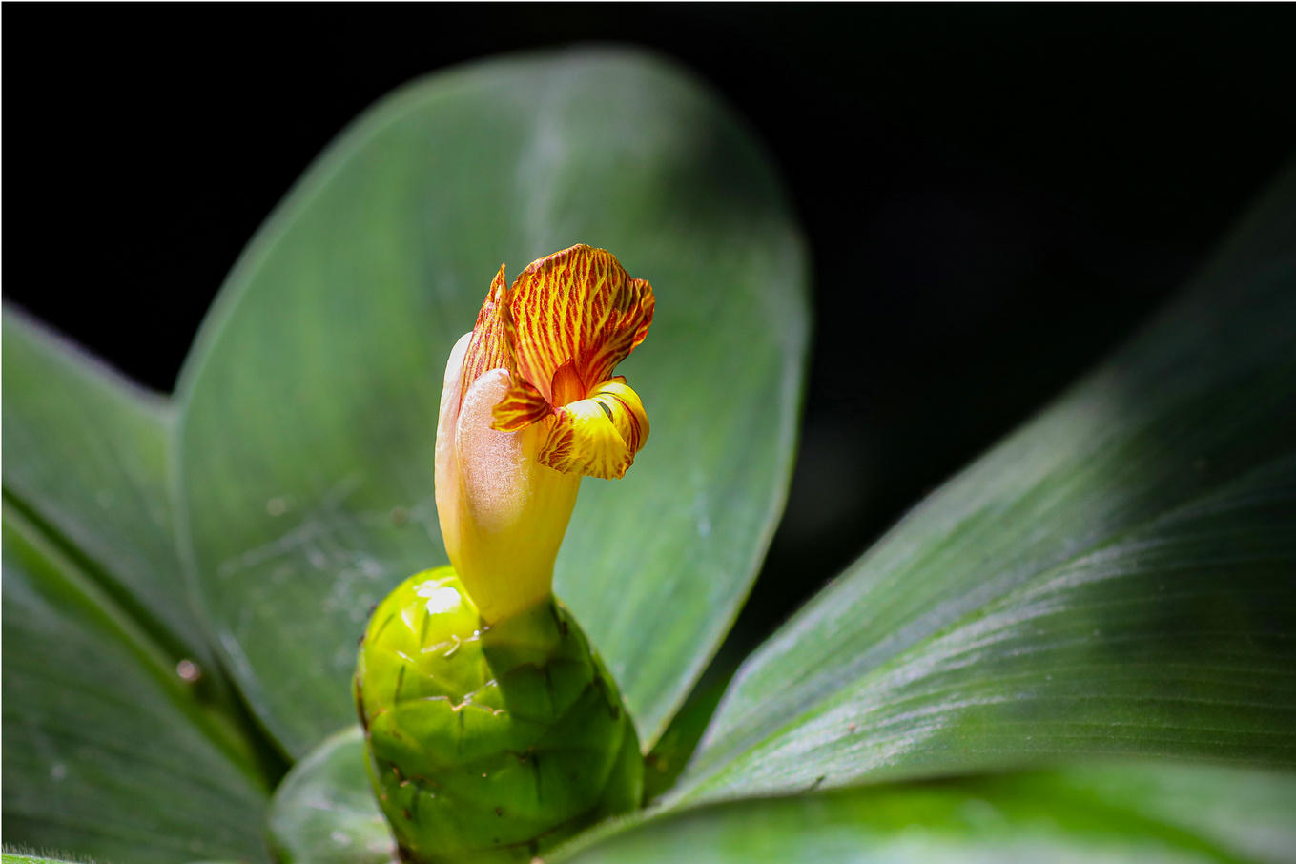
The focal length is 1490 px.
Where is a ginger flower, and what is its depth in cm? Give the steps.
Position in the image: (535, 421)
Edges: (483, 617), (590, 246)
Size in pixels = √((590 - 483)² + (617 - 246)²) = 386 px
Actual size ≈ 5.0 cm
Distance from the camera = focal length · actual size / size in pixels = 1490 · 5.0 / 386 = 19.3 cm
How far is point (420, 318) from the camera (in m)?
0.29
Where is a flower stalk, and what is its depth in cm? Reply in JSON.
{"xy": [493, 614], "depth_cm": 19.8}
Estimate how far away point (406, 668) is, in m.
0.20
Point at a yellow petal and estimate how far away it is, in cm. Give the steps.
Position in the image: (448, 446)
Edges: (445, 547), (460, 337)
Size in pixels = √((460 - 445)² + (547 - 337)²) = 211 px
Actual size ≈ 2.8 cm
Distance from the camera = focal length · actual size / size in pixels = 1490 · 2.8 / 211 = 19.8 cm
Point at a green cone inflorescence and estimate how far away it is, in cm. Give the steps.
Position in the image: (487, 731)
Edges: (395, 589), (560, 839)
Size in pixels = √((560 - 395)² + (839 - 589)²) = 300 px
Actual size ≈ 4.0 cm
Distance from the camera = focal length · actual size / size in pixels = 1490 · 4.0 / 300 = 19.9 cm
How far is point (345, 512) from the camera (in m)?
0.27
